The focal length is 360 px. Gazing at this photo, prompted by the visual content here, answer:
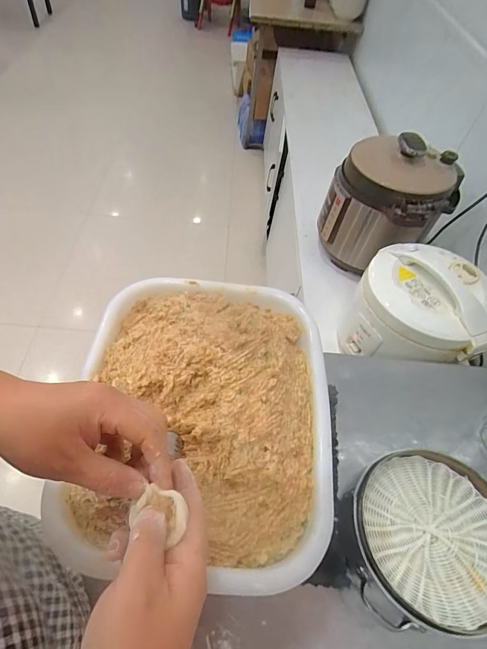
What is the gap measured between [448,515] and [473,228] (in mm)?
822

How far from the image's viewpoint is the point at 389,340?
2.428 ft

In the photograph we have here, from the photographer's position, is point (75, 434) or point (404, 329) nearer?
point (75, 434)

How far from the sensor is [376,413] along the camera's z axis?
23.88 inches

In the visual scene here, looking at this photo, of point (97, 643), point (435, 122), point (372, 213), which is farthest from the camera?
point (435, 122)

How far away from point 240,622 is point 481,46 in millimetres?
1757

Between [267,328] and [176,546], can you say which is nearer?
[176,546]

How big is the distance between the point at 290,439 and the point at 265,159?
7.298ft

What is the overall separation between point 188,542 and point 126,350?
0.27m

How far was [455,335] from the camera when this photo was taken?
0.70m

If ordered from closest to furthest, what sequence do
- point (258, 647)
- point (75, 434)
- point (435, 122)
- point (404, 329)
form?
point (75, 434), point (258, 647), point (404, 329), point (435, 122)

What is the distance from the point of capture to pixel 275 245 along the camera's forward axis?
192.8 cm

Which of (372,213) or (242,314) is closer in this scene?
(242,314)

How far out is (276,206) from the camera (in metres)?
1.69

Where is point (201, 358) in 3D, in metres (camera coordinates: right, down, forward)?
(-0.050, 0.041, 0.419)

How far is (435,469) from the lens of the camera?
49.7cm

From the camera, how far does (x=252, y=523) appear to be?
1.183 ft

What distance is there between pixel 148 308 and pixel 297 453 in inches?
11.14

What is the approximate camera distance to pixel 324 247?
3.691 feet

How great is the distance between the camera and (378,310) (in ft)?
2.42

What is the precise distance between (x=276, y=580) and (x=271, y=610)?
136 mm

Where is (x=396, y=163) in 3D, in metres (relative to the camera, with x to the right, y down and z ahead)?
(0.375, -0.399, 0.947)

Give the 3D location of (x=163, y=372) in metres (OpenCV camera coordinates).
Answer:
(-0.094, 0.057, 0.416)
